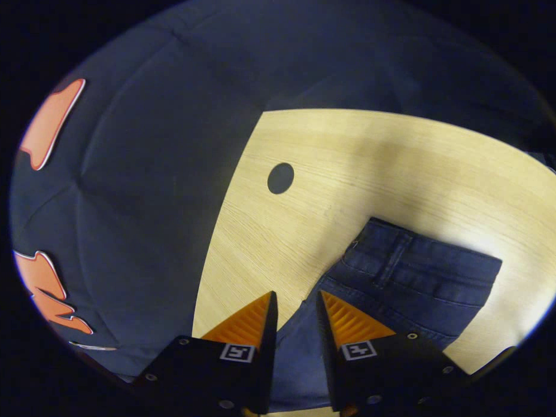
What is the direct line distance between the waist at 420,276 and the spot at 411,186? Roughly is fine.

0.11 m

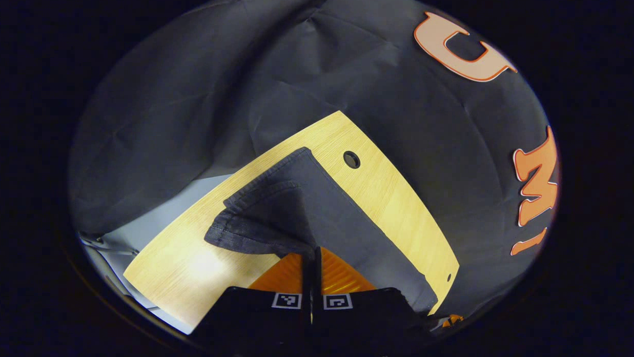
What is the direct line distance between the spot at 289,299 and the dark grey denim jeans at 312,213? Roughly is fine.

0.24 m

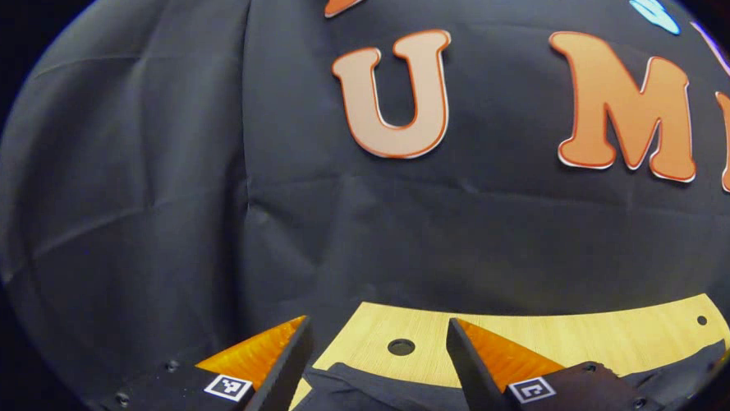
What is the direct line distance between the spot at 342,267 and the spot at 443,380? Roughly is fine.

0.42 m

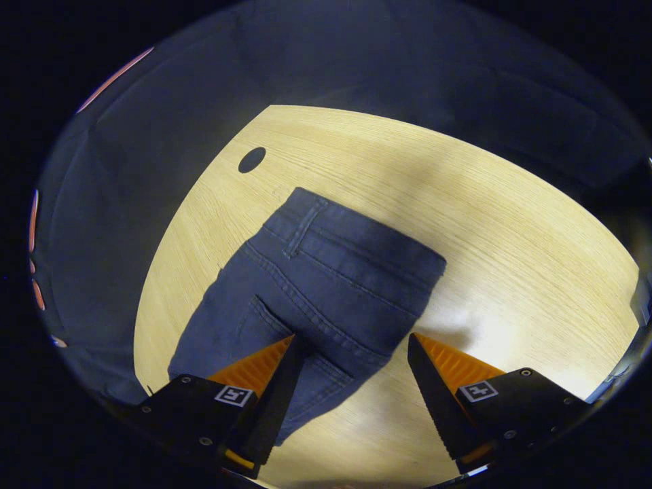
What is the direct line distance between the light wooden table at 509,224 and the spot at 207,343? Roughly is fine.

0.37 m

